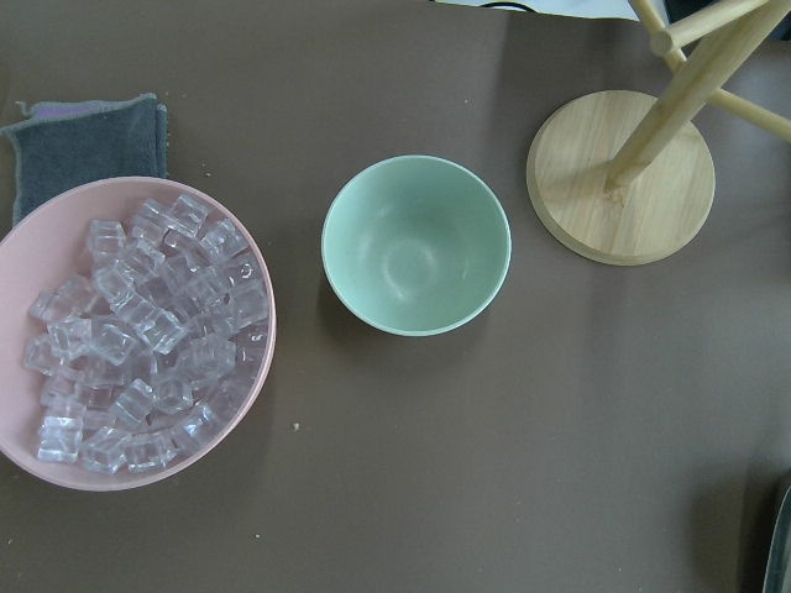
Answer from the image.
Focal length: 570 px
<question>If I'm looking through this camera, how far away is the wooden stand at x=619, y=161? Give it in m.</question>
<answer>0.435 m.</answer>
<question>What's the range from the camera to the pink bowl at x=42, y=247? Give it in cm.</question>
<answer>38.8 cm.</answer>
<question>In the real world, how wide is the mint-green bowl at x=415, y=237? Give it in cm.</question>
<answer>13.3 cm.</answer>
